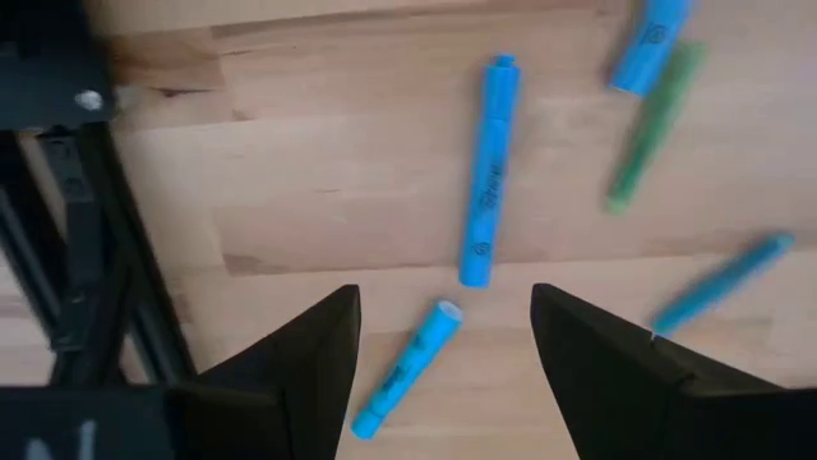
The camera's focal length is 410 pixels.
### After exchanging the two side halves of this picture, would the right half contain the green marker at (665, 100)?
no

### If this photo were rotated a quarter turn counterclockwise, would the green marker at (665, 100) end up above or below the blue marker at (501, 87)?
above

